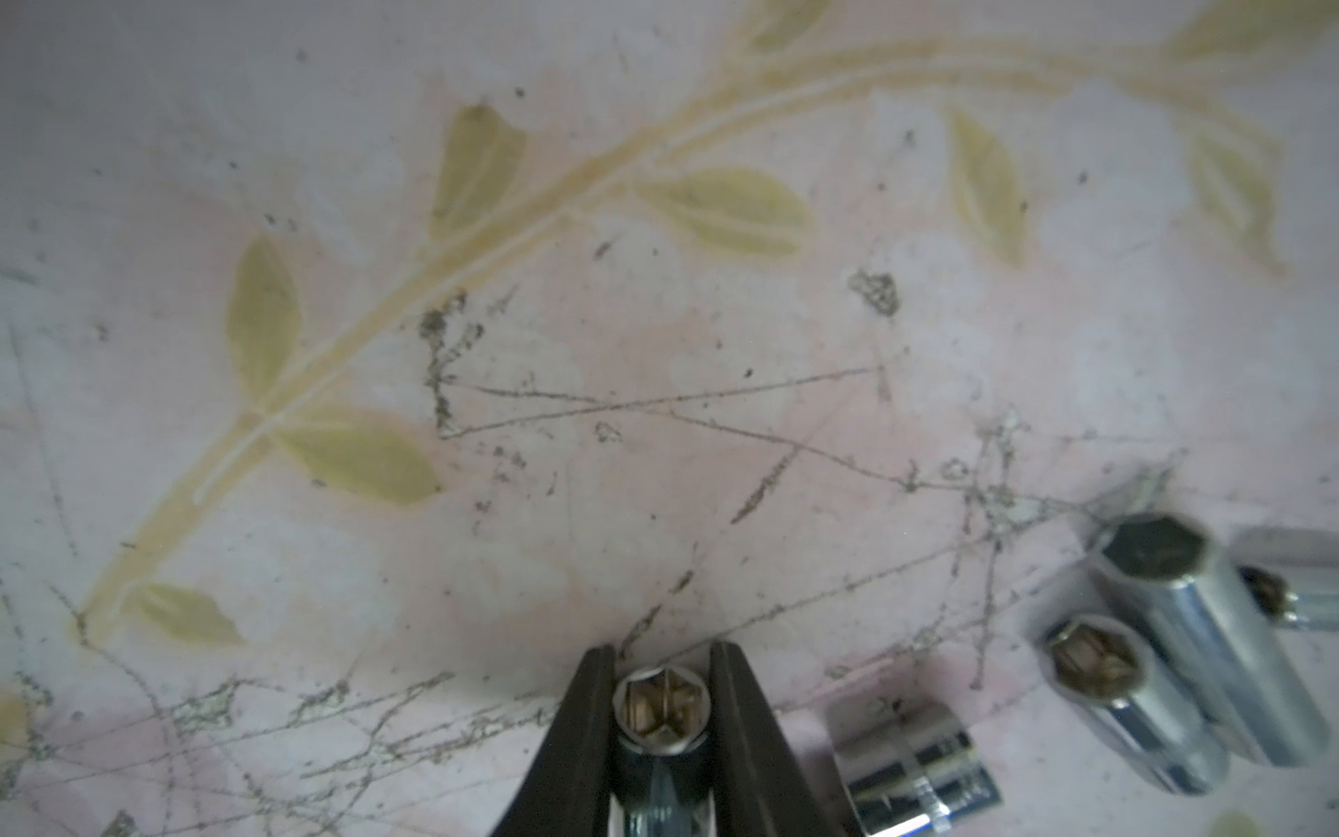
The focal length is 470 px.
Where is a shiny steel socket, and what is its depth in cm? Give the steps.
Location: (1104, 669)
Edge pixels: (1100, 739), (1173, 673)
Size in the image = sqrt((1173 - 1100)^2 + (739 - 673)^2) = 98 px
Physical size: about 1.7 cm
Depth = focal length * physical size / size in the image = 470 * 1.7 / 98 = 8.2 cm
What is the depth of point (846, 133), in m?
0.077
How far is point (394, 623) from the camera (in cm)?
9.4
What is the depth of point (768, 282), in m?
0.082
